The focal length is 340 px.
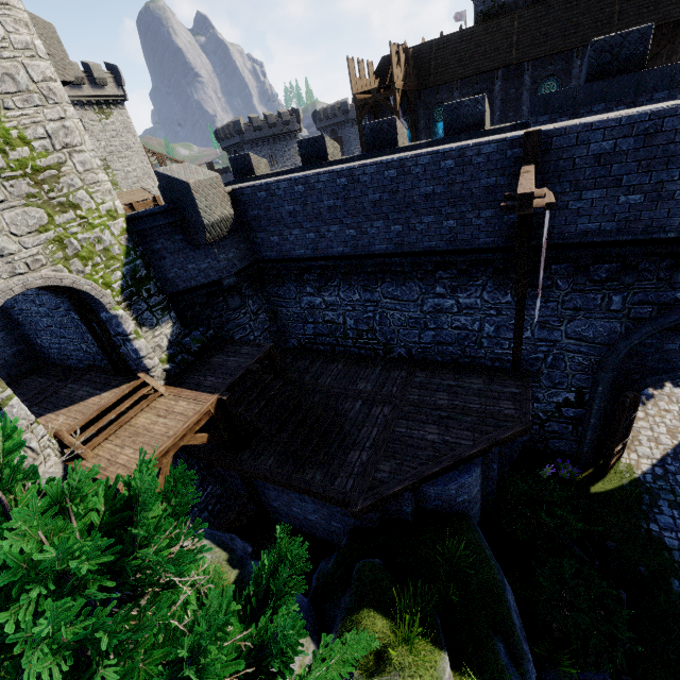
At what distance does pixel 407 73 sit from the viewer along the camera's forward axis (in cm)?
2544

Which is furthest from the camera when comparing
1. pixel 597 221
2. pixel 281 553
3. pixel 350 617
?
pixel 597 221

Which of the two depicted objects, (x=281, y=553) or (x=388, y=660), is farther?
(x=388, y=660)

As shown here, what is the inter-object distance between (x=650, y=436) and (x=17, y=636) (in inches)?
687

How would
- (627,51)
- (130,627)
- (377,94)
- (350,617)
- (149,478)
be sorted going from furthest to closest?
1. (377,94)
2. (627,51)
3. (350,617)
4. (130,627)
5. (149,478)

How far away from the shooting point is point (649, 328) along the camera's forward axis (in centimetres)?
897

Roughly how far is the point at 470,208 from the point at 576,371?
20.3ft

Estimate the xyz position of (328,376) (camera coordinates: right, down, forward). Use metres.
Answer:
(-0.43, 1.42, 13.20)

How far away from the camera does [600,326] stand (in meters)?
9.66

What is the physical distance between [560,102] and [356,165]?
621 cm

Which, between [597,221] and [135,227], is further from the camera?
[135,227]

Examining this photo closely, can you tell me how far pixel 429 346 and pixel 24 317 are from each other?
15.4 m

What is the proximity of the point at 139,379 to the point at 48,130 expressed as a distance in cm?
678

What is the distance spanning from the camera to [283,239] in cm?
1202

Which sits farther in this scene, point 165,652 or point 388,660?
point 388,660

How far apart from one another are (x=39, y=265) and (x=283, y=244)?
22.1ft

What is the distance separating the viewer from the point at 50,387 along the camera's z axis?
12555 mm

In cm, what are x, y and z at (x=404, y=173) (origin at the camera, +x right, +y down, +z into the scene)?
(174, -450, 920)

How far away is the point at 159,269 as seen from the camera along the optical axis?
1105 centimetres

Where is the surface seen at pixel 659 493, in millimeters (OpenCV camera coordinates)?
(10344, 4974, 11016)

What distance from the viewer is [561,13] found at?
2377 centimetres

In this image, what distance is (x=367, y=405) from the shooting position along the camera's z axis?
11.4m

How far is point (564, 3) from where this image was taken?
23.7 meters
